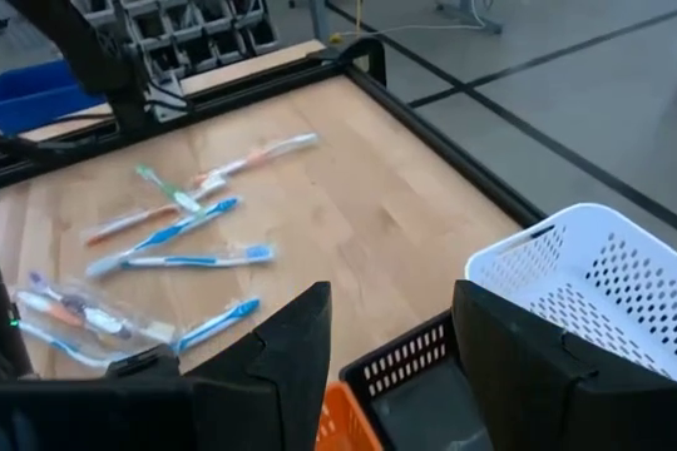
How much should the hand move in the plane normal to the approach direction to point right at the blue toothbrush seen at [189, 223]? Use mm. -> left by 210 mm, then down by 115 mm
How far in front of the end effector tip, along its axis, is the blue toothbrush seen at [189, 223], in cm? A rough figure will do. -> 37 cm
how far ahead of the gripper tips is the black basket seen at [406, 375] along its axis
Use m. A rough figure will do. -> 0.17 m
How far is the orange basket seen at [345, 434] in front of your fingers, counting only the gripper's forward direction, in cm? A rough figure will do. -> 14 cm
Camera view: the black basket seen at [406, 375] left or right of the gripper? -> right
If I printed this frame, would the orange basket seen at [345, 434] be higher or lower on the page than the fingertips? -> lower
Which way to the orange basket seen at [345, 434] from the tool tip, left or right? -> left
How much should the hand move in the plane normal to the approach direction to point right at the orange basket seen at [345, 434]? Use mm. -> left by 15 mm, then down by 199 mm
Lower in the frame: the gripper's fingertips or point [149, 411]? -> point [149, 411]
